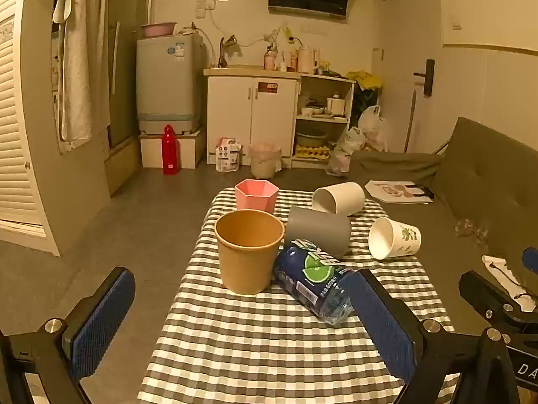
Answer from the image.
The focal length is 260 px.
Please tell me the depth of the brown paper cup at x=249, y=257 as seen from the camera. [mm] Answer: 296 mm
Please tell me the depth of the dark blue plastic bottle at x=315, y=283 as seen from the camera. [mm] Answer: 282 mm
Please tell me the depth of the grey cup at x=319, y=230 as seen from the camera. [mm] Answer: 383 mm
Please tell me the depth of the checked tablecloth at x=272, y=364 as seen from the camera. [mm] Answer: 237 mm
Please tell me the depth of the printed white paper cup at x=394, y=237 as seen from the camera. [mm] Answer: 361 mm
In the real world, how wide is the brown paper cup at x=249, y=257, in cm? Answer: 7.5 cm
